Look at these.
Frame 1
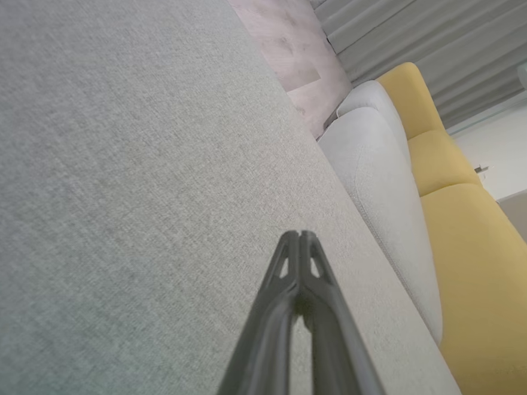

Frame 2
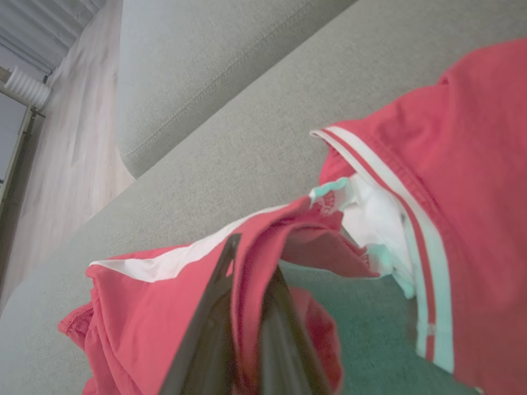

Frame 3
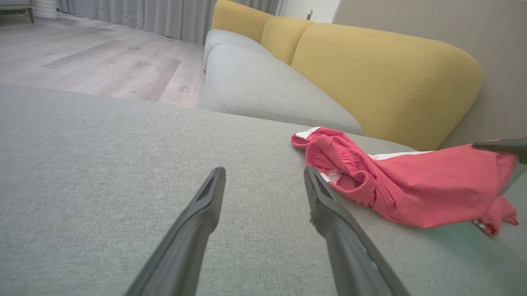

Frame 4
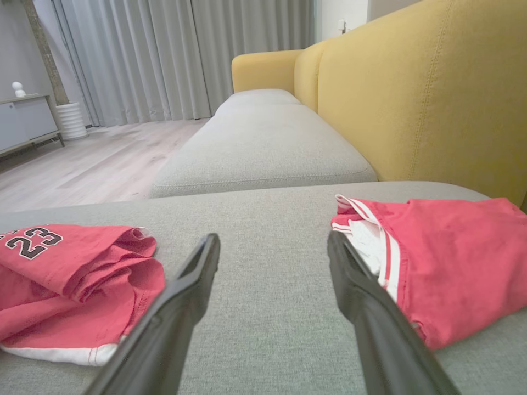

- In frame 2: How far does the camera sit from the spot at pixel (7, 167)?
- 1.97 m
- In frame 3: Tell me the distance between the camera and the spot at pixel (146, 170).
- 0.21 m
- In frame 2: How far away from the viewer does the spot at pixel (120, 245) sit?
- 0.32 m
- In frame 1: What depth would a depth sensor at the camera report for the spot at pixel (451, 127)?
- 3.21 m
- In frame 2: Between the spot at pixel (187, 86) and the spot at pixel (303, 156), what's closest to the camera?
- The spot at pixel (303, 156)
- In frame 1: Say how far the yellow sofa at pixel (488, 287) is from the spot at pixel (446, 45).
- 3.12 m
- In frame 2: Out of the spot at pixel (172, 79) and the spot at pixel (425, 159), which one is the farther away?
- The spot at pixel (172, 79)
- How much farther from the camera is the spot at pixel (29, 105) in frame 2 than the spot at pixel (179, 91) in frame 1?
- 2.25 m
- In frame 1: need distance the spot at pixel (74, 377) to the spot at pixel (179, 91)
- 0.17 m
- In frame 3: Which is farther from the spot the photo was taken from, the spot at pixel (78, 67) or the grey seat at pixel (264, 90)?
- The spot at pixel (78, 67)
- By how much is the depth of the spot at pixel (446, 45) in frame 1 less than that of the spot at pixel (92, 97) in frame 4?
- 0.63 m
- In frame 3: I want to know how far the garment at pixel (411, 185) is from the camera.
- 0.24 m
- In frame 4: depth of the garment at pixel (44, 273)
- 0.21 m
